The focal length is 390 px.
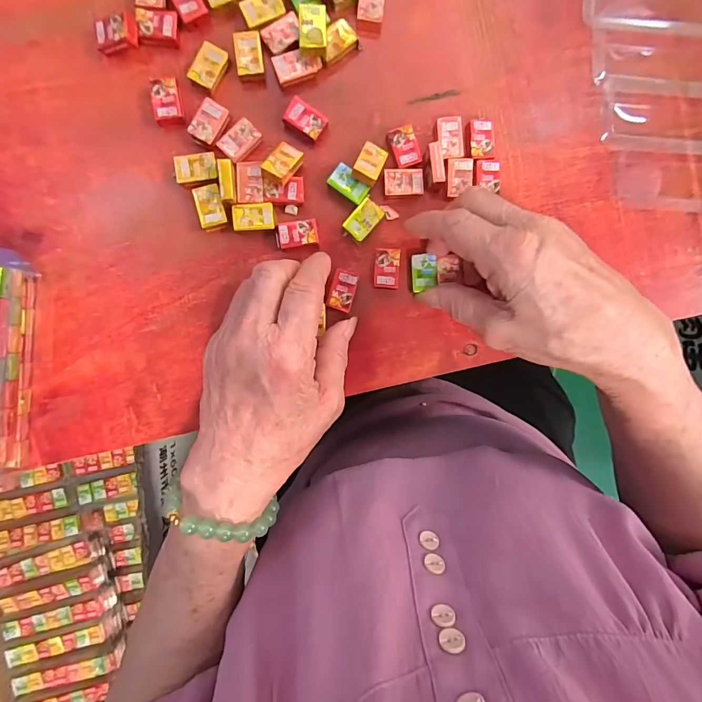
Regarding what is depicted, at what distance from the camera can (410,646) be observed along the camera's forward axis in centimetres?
19.2

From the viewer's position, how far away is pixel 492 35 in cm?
25.7

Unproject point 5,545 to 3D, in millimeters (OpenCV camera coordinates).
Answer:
(-457, 258, 511)

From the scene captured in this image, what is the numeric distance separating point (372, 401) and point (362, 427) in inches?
1.60

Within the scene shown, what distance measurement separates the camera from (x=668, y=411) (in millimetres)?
201

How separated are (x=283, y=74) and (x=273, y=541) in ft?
1.034

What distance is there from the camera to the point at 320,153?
0.254m

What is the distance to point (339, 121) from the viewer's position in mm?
253

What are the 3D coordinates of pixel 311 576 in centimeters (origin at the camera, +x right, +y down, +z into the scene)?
(-2.3, 13.4, 22.9)

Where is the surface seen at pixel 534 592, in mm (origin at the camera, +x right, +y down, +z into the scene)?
(96, 126, 201)

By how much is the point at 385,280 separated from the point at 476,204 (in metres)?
0.070

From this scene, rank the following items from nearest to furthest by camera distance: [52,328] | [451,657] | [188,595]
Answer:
[451,657]
[188,595]
[52,328]

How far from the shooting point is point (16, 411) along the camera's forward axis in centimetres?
24.0

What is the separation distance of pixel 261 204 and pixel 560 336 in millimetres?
191

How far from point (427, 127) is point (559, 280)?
0.144 metres

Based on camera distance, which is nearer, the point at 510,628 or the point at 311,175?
the point at 510,628

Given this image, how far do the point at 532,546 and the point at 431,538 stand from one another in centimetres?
6.0

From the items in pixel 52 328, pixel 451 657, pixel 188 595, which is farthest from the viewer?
pixel 52 328

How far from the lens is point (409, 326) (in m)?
0.265

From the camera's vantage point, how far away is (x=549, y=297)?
19.0cm

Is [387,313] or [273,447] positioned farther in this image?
[387,313]

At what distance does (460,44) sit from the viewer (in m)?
0.256

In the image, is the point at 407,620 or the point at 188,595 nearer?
the point at 407,620
